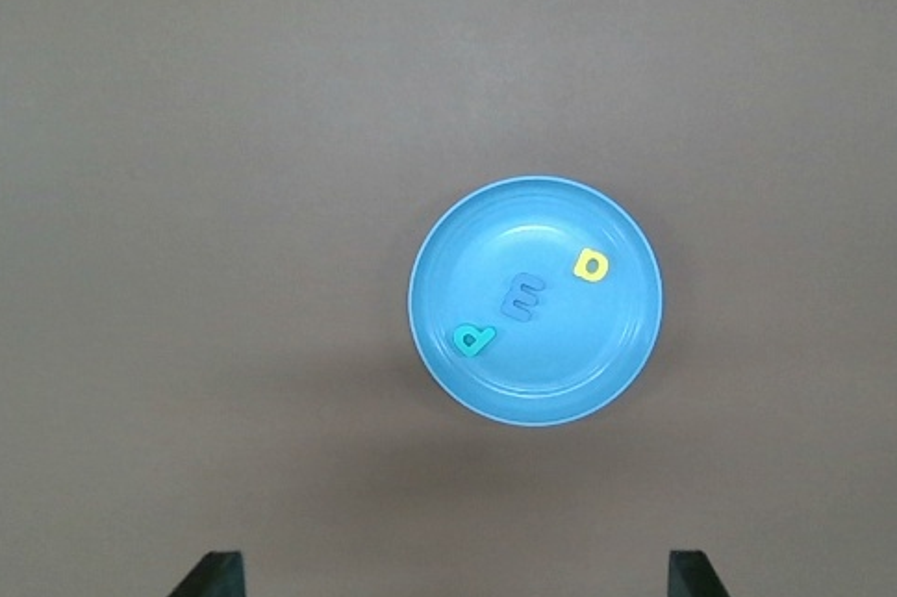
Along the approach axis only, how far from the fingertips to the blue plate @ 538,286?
41.4 centimetres.
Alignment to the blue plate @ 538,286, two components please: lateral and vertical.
3.7 centimetres to the right and 3.3 centimetres up.
